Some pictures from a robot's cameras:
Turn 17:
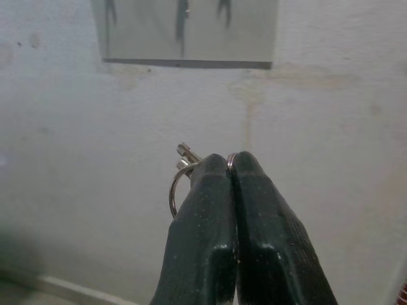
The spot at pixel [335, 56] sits 14.2 in from the camera.
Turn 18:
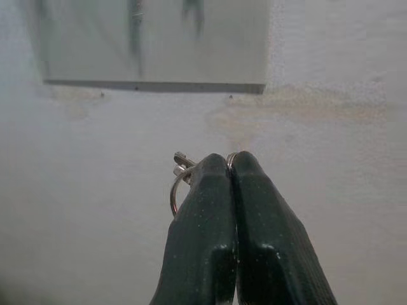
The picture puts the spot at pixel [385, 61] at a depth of 9.8 in.
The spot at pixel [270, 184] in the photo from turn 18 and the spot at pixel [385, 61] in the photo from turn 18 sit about 9.9 in from each other.
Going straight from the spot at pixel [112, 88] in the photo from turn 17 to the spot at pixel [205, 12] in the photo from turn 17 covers 8.9 in.
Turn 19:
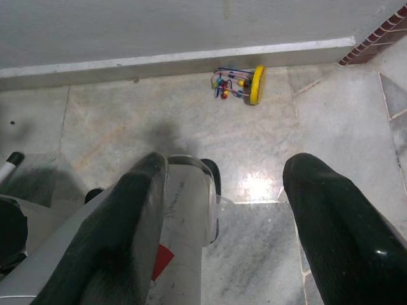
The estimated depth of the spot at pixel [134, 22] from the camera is 17.2 in.
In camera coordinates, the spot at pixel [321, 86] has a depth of 24.9 in.
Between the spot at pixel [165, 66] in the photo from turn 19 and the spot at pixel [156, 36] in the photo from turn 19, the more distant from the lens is the spot at pixel [165, 66] in the photo from turn 19.
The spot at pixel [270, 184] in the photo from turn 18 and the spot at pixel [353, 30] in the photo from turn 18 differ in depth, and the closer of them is the spot at pixel [270, 184] in the photo from turn 18.
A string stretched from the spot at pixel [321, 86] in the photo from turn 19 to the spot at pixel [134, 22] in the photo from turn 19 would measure 17.9 in.
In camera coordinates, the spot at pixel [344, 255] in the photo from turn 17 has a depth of 19.6 in.
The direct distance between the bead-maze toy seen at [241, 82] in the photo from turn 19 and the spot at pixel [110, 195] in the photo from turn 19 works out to 23.7 in.
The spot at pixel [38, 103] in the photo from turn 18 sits 16.7 in from the camera.
